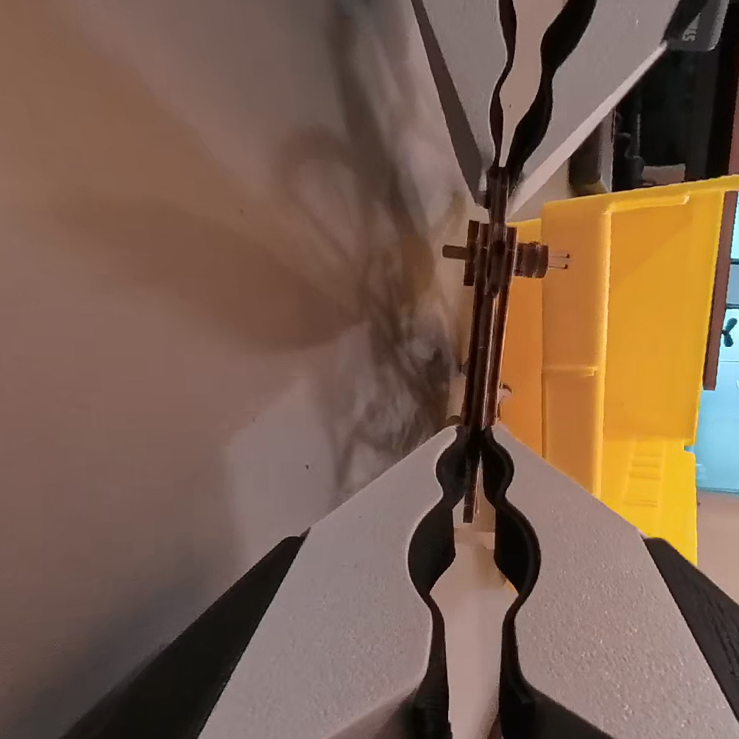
1. How far does the camera sit from the surface at 516,604? (in centimetres) Roughly is fine.
Around 8 centimeters.
2. Estimate the camera's range to the surface at 146,660. (in centimetres) Roughly is fine.
Around 10 centimeters.
3. Compare the depth of the surface at 213,595 and the surface at 677,421. Which is farther?
The surface at 677,421.
4. Based on this photo, what's the distance between the surface at 284,439 and the surface at 144,144? (in centimetres) Roughly is fine.
Around 6 centimeters.
5. The surface at 144,144 is how far from the camera? (in centimetres) Roughly is fine.
Around 10 centimeters.
